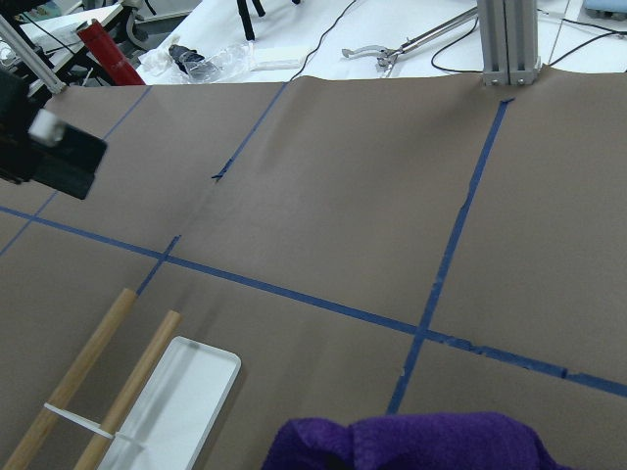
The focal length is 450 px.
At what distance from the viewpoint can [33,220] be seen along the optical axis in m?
0.899

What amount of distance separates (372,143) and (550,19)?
478 millimetres

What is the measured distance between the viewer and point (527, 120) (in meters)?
0.569

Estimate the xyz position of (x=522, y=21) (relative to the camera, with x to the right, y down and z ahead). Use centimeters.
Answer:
(24.7, -25.3, 53.7)

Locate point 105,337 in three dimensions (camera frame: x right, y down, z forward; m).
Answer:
(-0.202, 0.100, 0.437)

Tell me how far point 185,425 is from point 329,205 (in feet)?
1.046

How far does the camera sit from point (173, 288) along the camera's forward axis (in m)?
0.632

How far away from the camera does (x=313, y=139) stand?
2.343 feet

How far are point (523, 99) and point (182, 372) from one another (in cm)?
55.2

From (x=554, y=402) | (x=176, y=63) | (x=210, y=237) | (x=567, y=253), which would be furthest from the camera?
(x=176, y=63)

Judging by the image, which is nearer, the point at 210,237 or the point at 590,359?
the point at 590,359

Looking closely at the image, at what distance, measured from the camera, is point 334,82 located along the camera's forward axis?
78.7cm

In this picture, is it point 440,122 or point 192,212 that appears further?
point 192,212

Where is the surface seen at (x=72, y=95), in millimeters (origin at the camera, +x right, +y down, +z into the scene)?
(-663, -379, 1240)

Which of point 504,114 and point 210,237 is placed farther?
point 210,237

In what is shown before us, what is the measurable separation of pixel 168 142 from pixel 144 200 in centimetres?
15.0

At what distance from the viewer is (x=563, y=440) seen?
35.6cm

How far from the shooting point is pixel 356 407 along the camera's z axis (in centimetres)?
43.4

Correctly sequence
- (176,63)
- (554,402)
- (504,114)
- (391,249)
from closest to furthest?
(554,402), (391,249), (504,114), (176,63)

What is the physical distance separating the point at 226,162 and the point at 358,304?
38.6 cm

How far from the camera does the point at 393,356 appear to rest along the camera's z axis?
1.478ft

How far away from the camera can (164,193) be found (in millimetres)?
781

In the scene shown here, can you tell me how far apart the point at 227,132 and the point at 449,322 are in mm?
545
